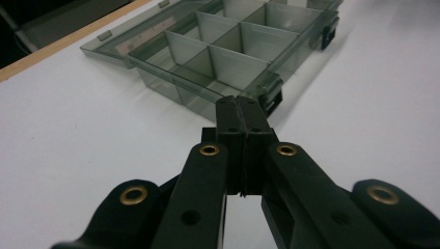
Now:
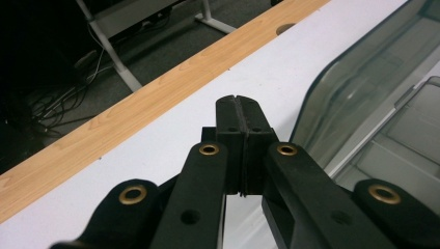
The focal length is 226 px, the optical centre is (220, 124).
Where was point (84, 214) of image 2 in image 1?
out of view
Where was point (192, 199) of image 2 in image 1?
on the gripper
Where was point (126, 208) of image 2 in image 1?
on the gripper
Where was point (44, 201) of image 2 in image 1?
out of view
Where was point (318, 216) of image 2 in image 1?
on the gripper
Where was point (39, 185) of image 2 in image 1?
out of view
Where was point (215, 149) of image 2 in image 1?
on the gripper
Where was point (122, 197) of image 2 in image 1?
on the gripper
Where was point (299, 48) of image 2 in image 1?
out of view
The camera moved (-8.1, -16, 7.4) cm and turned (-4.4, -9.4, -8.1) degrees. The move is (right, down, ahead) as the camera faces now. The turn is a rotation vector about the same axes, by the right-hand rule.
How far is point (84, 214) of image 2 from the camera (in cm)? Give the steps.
In image 1: out of view, so can't triangulate
Depth by eye ≈ 22.1 cm
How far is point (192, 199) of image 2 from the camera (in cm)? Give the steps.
In image 1: it moves with the camera, so can't triangulate
Depth by eye ≈ 5.7 cm
